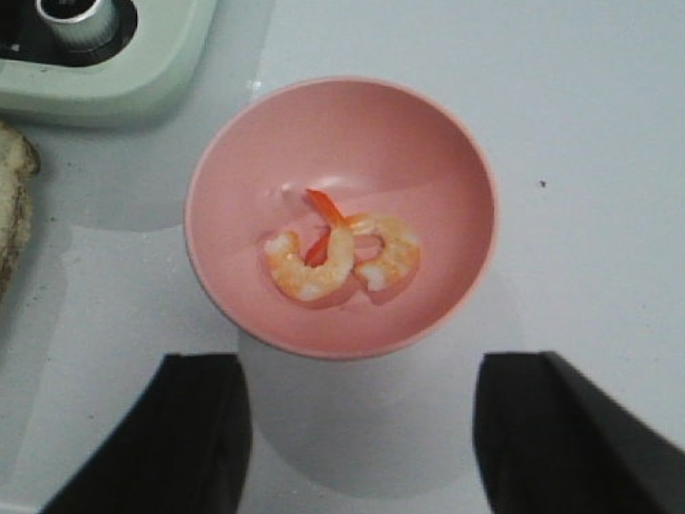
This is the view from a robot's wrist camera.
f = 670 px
**Work out whether the spot at (600, 160) or the spot at (245, 510) is the more distant one.**
The spot at (600, 160).

**does the spot at (98, 198) exceed 24 centimetres in distance from the camera**
Yes.

**Give me the depth of the spot at (560, 331). (Unit: centimetres)**
32.0 centimetres.

